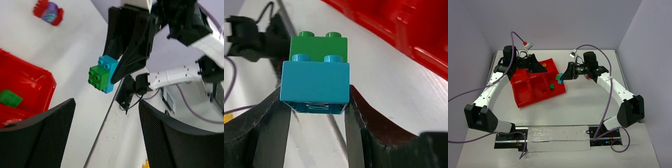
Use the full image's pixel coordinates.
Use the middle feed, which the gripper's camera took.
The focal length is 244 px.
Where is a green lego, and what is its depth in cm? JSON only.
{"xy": [319, 45], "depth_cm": 13.2}
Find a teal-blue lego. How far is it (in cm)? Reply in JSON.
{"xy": [314, 84], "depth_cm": 11.2}
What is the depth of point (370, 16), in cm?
38.1
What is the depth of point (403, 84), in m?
0.363
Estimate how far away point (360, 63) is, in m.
0.429
